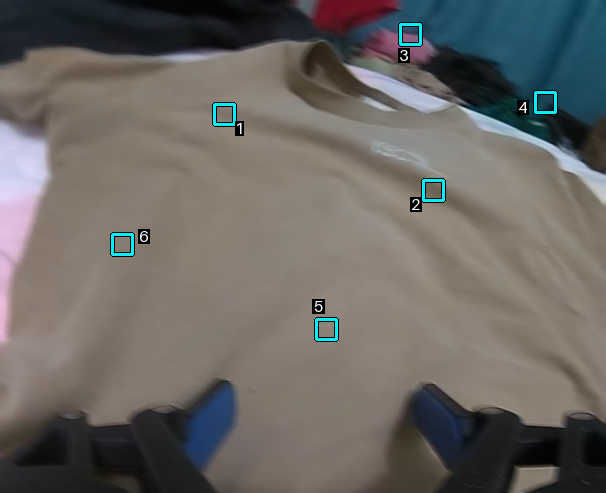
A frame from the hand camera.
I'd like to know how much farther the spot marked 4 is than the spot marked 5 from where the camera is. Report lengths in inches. 51.4
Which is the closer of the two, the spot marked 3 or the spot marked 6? spot marked 6
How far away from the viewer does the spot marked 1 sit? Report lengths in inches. 11.4
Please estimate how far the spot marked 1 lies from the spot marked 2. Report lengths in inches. 6.2
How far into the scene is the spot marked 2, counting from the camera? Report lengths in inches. 10.9
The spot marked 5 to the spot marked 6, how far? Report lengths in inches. 4.1
